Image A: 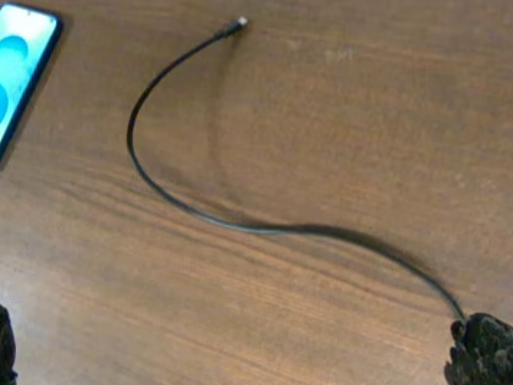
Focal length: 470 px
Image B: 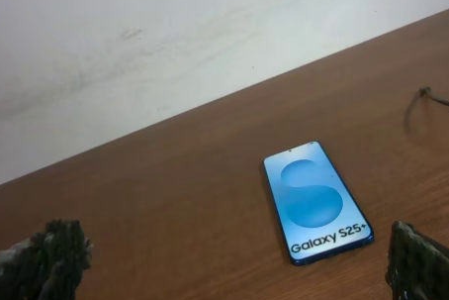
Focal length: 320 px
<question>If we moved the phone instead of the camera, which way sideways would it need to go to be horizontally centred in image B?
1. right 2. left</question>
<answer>2</answer>
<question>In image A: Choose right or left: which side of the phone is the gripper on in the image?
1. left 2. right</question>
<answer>2</answer>
